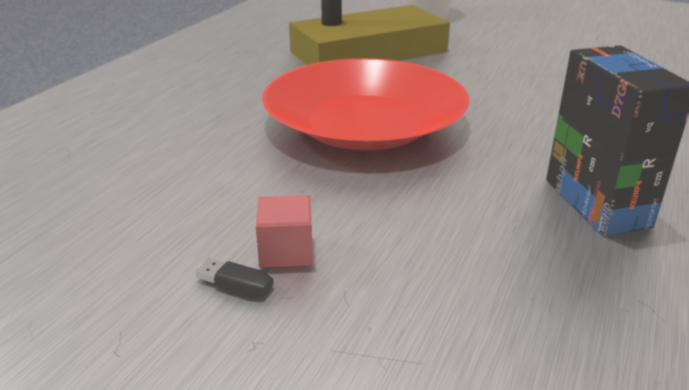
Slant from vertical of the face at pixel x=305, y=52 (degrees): 0
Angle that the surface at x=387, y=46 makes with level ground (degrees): 90
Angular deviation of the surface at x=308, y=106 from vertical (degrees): 63
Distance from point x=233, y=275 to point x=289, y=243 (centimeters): 3.3
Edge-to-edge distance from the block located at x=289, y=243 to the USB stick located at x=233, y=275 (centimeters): 0.7
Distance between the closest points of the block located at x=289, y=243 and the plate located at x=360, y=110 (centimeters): 7.6
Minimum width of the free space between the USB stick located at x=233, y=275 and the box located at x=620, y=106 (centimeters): 18.4
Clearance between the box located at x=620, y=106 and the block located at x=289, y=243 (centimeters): 15.7
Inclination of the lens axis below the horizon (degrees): 32
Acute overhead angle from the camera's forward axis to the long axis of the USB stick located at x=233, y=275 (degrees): 66
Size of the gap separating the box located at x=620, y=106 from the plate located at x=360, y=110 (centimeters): 6.7
